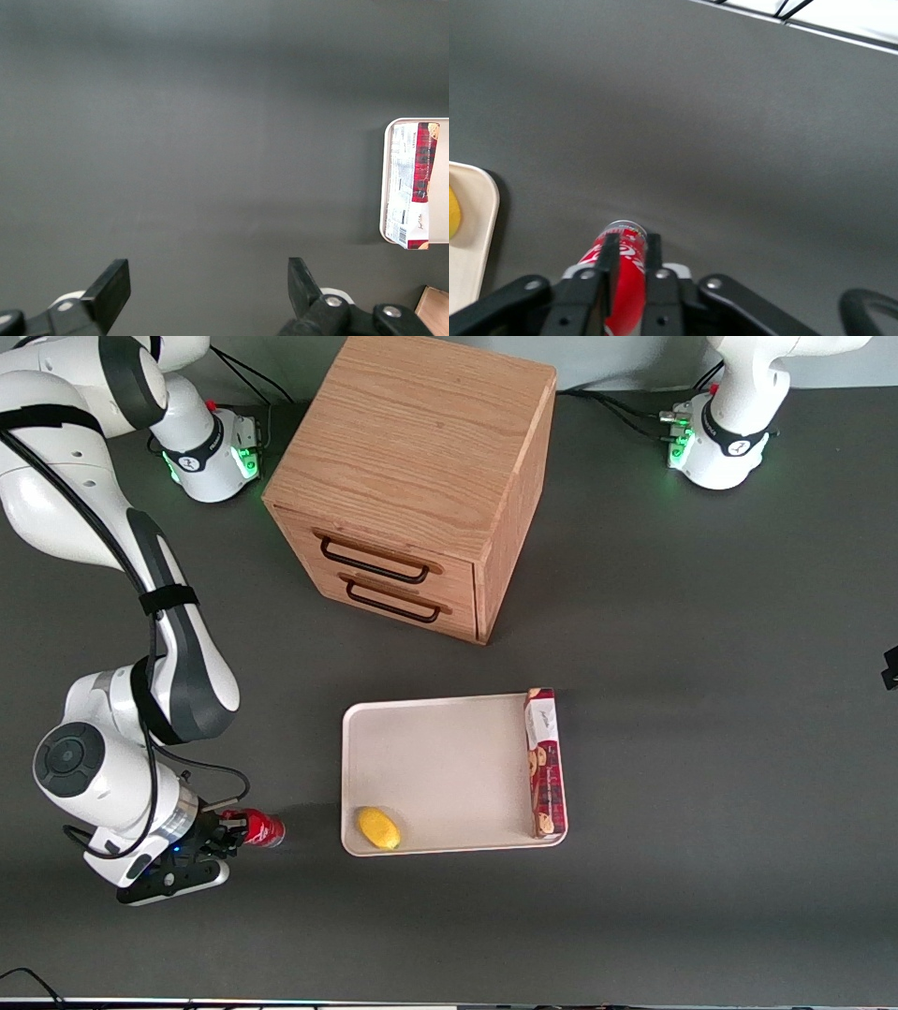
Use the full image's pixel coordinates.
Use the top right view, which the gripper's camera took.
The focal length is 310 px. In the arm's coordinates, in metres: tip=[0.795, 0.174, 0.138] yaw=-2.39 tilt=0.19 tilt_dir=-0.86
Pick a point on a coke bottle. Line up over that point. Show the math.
Coke bottle: pixel (620, 284)
Going straight down, the gripper lands at: (638, 208)
Gap right in the picture ≈ -0.004 m
Gap up in the picture ≈ -0.016 m
Picture right, in the arm's axes = (cos(yaw), sin(yaw)) = (cos(-2.39), sin(-2.39)) = (-0.731, -0.683)
Picture up, in the arm's axes = (-sin(yaw), cos(yaw)) = (0.683, -0.731)
Move = gap right × picture right + gap up × picture up = -0.004 × (-0.731, -0.683) + (-0.016) × (0.683, -0.731) = (-0.008, 0.014) m
New position = tip + move = (0.795, 0.174) + (-0.008, 0.014) = (0.787, 0.188) m
Distance to move = √((-0.008)² + 0.014²) = 0.016 m
Lined up already (within 0.02 m)? 0.016 < 0.02, so yes
